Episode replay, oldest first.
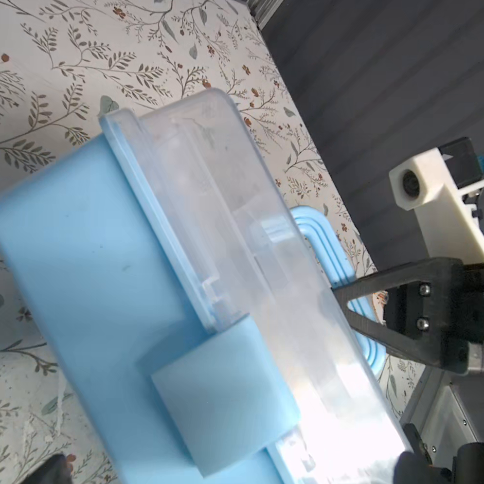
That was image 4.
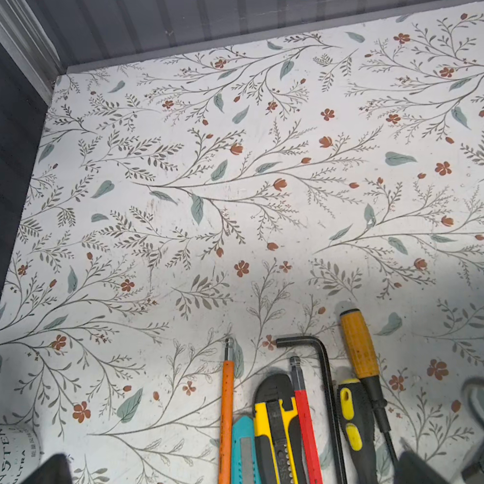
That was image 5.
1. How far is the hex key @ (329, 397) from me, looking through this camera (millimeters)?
Around 287 millimetres.
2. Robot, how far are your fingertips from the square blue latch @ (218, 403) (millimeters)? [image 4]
Around 26 millimetres.
